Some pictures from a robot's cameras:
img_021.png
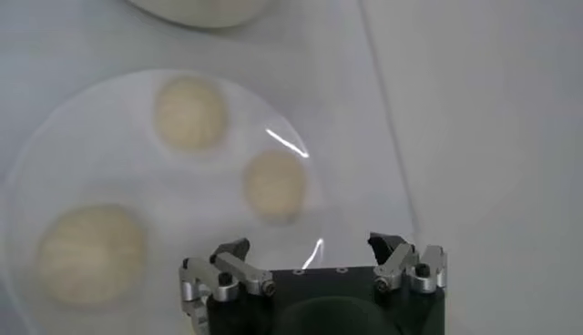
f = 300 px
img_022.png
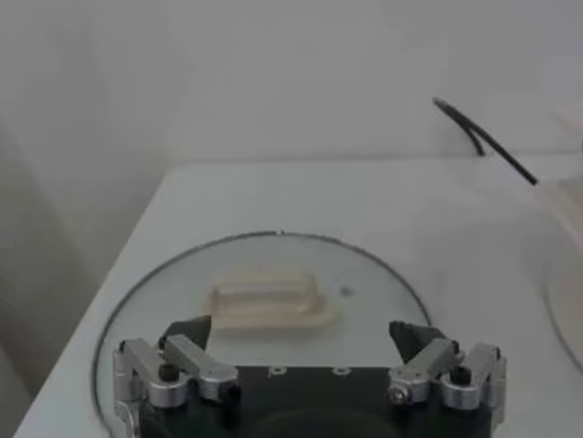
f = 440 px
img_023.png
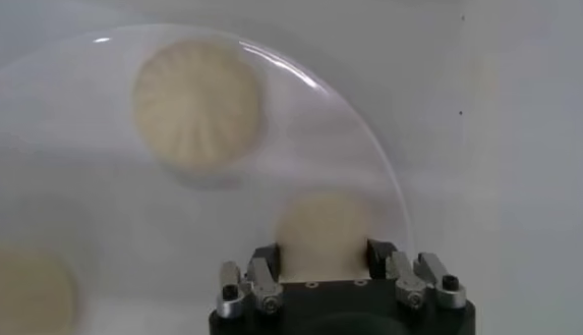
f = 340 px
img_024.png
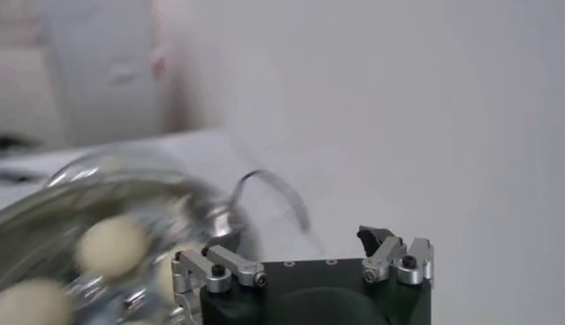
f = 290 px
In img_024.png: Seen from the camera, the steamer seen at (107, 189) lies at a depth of 40.4 centimetres.
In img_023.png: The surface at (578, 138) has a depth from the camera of 32.0 centimetres.
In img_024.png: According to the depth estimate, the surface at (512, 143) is 28.7 centimetres from the camera.
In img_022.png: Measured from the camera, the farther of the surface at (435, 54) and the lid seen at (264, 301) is the surface at (435, 54).
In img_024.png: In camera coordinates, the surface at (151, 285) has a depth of 34.8 centimetres.
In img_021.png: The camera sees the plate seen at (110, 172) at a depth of 29.1 centimetres.
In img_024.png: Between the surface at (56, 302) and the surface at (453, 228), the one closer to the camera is the surface at (56, 302).
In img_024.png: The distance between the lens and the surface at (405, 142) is 39.2 centimetres.
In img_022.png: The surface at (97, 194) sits 68.1 centimetres from the camera.
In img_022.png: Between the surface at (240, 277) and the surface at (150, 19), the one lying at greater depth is the surface at (150, 19).
